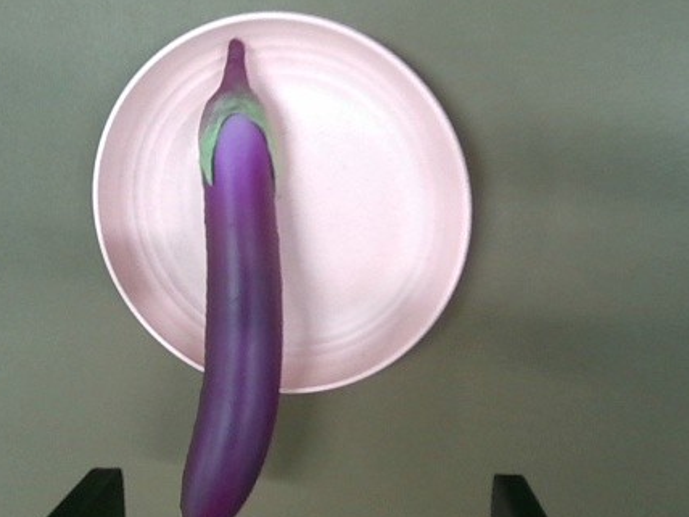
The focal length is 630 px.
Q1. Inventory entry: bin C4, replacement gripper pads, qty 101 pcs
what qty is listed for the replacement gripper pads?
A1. The entry lists 101 pcs.

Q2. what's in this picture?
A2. A long purple eggplant with a green cap lies across a round pink plate and hangs over its edge, with two dark gripper tips at the bottom of the frame.

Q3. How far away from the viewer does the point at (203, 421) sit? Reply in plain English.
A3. Somewhere near 12.3 inches.

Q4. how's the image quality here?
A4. It's a bit soft and slightly grainy, but the lighting is good enough to see everything clearly.

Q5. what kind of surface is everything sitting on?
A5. a plain grey-green surface

